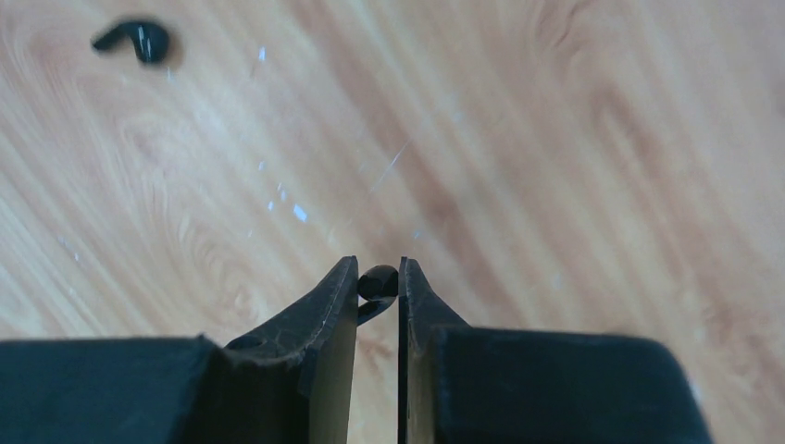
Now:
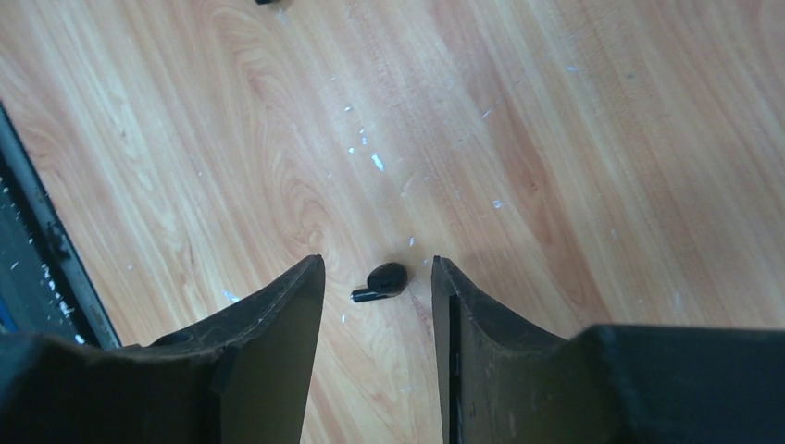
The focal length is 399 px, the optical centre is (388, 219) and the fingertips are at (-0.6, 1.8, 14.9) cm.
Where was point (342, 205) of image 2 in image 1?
[268, 261]
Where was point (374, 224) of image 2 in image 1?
[306, 274]
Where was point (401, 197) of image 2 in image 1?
[329, 243]
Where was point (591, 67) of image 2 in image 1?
[469, 115]
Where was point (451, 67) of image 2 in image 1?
[358, 119]
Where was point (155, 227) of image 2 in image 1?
[6, 332]
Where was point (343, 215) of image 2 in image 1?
[271, 271]
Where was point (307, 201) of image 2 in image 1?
[227, 263]
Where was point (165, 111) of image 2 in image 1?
[12, 192]
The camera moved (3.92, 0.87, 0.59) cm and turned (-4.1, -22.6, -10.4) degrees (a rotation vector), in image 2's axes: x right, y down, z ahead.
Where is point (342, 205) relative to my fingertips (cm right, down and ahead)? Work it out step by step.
Match in image 1: (268, 261)
Lens distortion: small
Without the rotation = (268, 261) rotated by (4.1, 22.6, 10.4) degrees = (426, 224)
Disparity in x = 426 − 342 = 84 px
Pixels from centre = 426 − 388 = 38 px
Depth = (focal length × move right − pixels from centre × move ahead) / disparity = (399 × 3.92 − 38 × 0.59) / 84 = (1564.08 − 22.42) / 84 = 1541.66 / 84 = 18.4 cm
Right of the camera = (x − centre x) × depth / focal length = (342 − 388) × 18.4 / 399 = -2.1 cm
Down from the camera = (y − centre y) × depth / focal length = (205 − 219) × 18.4 / 399 = -0.6 cm
Offset = (right, down, depth) − fingertips = (-2.1, -0.6, 18.4) − (-0.6, 1.8, 14.9) = (-1.5, -2.4, 3.5) cm
Between the fingers? no
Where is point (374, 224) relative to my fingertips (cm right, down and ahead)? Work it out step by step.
Match in image 1: (306, 274)
Lens distortion: small
Without the rotation = (306, 274) rotated by (4.1, 22.6, 10.4) degrees = (459, 244)
Disparity in x = 459 − 374 = 85 px
Pixels from centre = 459 − 388 = 71 px
Depth = (focal length × move right − pixels from centre × move ahead) / disparity = (399 × 3.92 − 71 × 0.59) / 85 = (1564.08 − 41.89) / 85 = 1522.19 / 85 = 17.9 cm
Right of the camera = (x − centre x) × depth / focal length = (374 − 388) × 17.9 / 399 = -0.6 cm
Down from the camera = (y − centre y) × depth / focal length = (224 − 219) × 17.9 / 399 = 0.2 cm
Offset = (right, down, depth) − fingertips = (-0.6, 0.2, 17.9) − (-0.6, 1.8, 14.9) = (0.0, -1.6, 3.0) cm
Between the fingers? no
